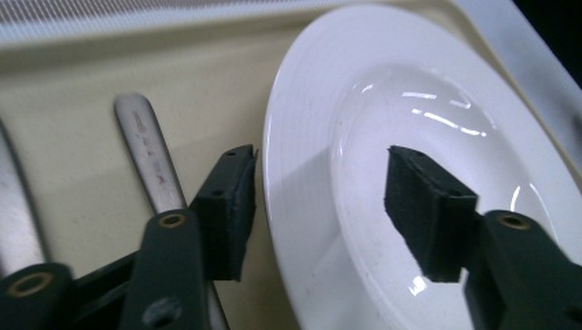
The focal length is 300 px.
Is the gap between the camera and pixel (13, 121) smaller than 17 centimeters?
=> Yes.
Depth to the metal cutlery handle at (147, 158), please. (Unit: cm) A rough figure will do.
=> 11 centimeters.
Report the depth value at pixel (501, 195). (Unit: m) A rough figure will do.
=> 0.17 meters.
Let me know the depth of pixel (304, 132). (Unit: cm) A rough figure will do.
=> 11 centimeters.
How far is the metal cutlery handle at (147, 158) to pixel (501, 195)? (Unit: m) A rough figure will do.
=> 0.19 meters.
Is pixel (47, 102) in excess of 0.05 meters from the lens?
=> Yes.
